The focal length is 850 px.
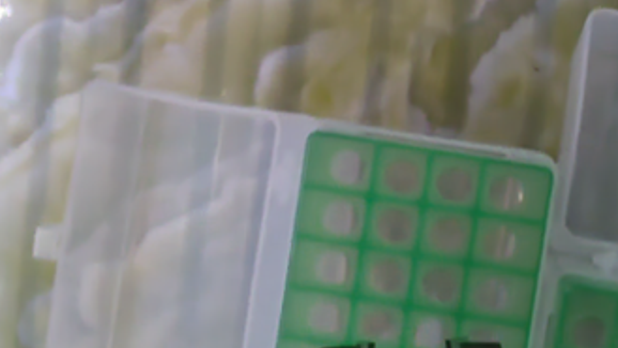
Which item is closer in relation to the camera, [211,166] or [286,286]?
[286,286]

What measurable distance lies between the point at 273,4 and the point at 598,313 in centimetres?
22.1

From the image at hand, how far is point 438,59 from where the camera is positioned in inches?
15.87

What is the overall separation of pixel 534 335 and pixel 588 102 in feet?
0.510

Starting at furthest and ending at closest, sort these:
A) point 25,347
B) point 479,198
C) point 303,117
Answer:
point 25,347 > point 303,117 > point 479,198

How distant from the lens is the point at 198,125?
0.423 meters

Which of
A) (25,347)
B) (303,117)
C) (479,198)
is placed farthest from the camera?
(25,347)

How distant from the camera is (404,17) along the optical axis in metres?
0.404

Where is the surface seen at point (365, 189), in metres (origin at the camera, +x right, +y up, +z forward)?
(0.018, -0.005, 0.281)

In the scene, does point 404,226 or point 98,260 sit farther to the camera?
point 98,260

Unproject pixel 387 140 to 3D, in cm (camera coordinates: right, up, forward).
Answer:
(2.6, 1.1, 27.8)

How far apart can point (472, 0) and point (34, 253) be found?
9.74 inches

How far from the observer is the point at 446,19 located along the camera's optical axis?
401mm

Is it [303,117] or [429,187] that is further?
[303,117]

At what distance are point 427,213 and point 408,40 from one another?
149 millimetres

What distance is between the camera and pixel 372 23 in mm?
407

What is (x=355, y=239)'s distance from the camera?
0.282 meters

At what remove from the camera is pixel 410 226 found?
27.9 cm

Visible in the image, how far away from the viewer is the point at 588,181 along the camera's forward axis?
395 mm

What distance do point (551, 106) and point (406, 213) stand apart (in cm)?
15.2

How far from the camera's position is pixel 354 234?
0.282m

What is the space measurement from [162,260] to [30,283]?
0.067 metres

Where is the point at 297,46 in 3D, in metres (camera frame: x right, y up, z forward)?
(-0.006, 0.062, 0.413)
